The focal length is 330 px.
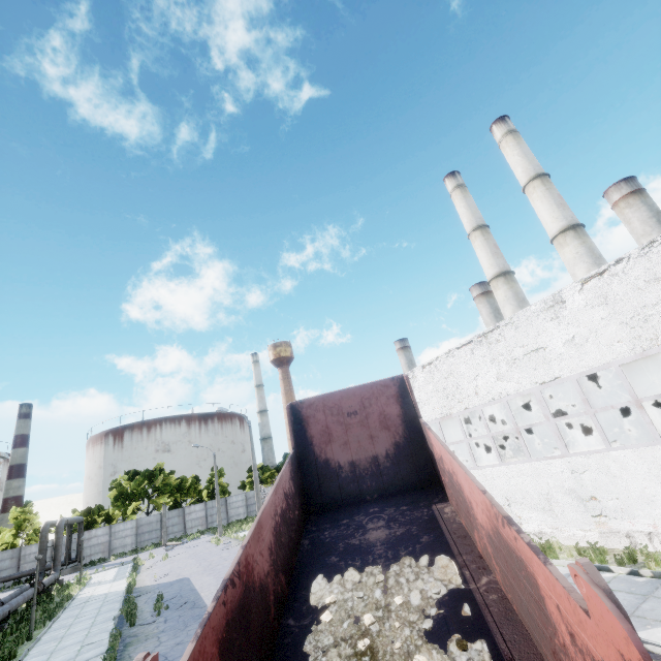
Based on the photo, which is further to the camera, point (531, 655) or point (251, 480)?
point (251, 480)

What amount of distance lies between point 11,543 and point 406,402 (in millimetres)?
56334

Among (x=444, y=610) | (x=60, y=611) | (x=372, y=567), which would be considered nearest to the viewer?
(x=444, y=610)

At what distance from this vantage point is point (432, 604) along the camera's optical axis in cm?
416

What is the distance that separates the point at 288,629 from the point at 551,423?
11.2 m

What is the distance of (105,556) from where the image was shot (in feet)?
136

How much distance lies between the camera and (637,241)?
6169 centimetres

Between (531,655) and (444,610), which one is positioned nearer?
(531,655)

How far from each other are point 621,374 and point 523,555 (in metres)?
9.93

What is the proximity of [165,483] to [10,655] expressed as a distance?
3748cm

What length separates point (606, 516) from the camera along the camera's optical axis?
34.0ft

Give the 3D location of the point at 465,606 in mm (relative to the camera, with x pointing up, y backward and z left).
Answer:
(-3350, -4008, -1634)

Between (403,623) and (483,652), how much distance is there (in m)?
0.93

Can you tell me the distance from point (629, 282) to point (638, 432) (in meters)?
9.72

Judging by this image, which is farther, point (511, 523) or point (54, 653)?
point (54, 653)

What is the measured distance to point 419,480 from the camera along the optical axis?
23.9ft

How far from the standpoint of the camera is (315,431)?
26.6ft

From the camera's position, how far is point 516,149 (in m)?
32.5

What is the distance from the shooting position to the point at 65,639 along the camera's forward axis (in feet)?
46.0

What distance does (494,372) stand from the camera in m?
13.7

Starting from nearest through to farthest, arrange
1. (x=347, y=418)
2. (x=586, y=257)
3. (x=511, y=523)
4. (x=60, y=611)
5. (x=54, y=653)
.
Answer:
(x=511, y=523), (x=347, y=418), (x=54, y=653), (x=60, y=611), (x=586, y=257)

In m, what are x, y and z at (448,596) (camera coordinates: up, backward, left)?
(-3.42, -4.25, -1.52)

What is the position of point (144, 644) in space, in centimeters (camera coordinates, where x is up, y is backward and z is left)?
(-1088, -1144, 645)
